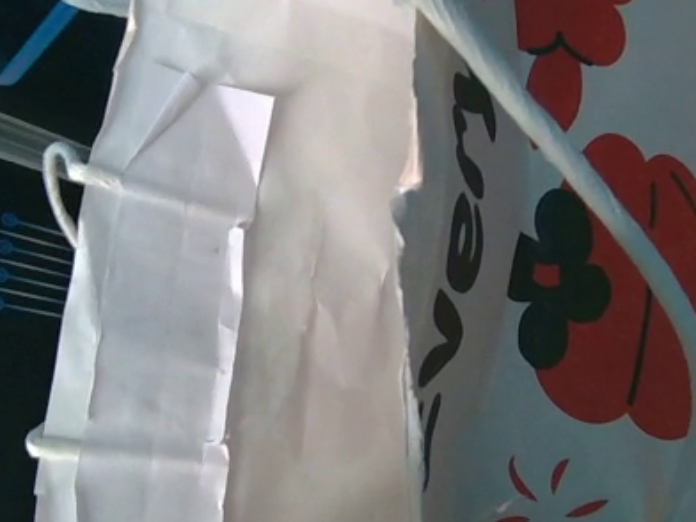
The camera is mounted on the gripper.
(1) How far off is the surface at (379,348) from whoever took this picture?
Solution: Looks like 0.216 meters.
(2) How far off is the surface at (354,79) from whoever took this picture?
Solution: Looks like 0.214 meters.
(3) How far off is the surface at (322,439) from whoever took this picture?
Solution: Looks like 0.211 meters.
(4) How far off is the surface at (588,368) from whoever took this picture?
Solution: Looks like 0.124 meters.
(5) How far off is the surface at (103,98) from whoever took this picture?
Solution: Looks like 0.871 meters.
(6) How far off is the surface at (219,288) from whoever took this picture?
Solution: Looks like 0.210 meters.
